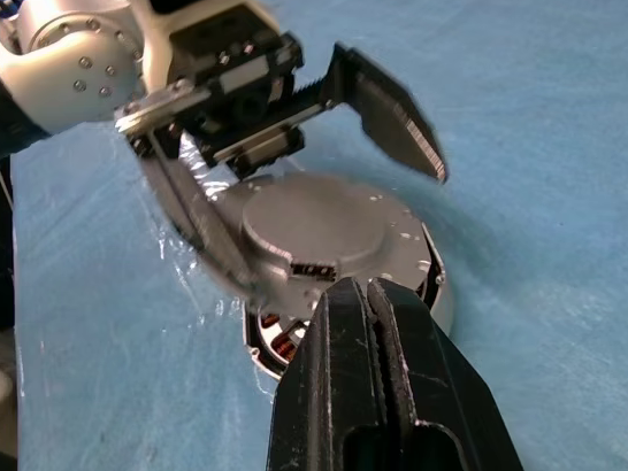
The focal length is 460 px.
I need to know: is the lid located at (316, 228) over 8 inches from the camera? No
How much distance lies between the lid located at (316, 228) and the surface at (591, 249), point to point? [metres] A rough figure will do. Around 0.12 metres, point to point.
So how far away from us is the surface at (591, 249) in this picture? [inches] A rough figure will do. Roughly 7 inches from the viewpoint.
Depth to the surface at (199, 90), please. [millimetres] Maybe 166 millimetres.
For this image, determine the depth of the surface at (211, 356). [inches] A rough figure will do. About 9 inches from the camera.
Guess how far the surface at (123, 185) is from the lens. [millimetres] Somewhere near 380 millimetres.
